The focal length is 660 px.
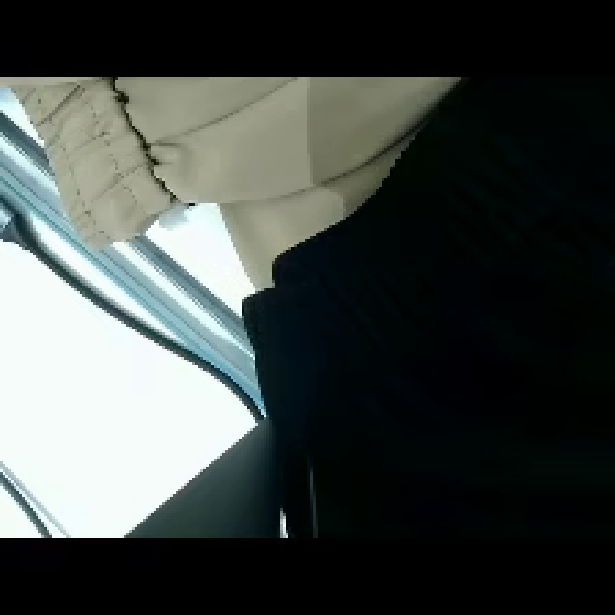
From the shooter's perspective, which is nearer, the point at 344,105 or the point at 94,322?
the point at 344,105

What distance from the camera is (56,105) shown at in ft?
0.819

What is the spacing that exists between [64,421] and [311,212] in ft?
0.590

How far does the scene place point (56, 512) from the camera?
34.9 centimetres

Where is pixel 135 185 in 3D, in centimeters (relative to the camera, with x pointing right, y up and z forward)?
(-5.6, 5.0, 24.7)

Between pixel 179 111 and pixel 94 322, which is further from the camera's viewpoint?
pixel 94 322

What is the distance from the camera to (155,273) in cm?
29.4

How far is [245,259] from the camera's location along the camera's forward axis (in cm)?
25.4

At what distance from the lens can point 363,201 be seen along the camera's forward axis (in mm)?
224

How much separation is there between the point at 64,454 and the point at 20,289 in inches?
3.42

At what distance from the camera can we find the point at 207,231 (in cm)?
28.2

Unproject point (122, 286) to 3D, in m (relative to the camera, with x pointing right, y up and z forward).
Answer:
(-0.075, 0.014, 0.301)

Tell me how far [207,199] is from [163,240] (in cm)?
5.5

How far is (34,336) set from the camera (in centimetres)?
32.3

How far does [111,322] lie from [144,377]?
3.0 cm

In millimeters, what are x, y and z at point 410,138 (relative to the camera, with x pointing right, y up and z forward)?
(40, 58, 211)

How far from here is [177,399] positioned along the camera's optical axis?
1.008ft

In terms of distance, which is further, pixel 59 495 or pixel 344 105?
pixel 59 495

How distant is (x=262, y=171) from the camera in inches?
8.98

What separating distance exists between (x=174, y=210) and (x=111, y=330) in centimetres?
6.7
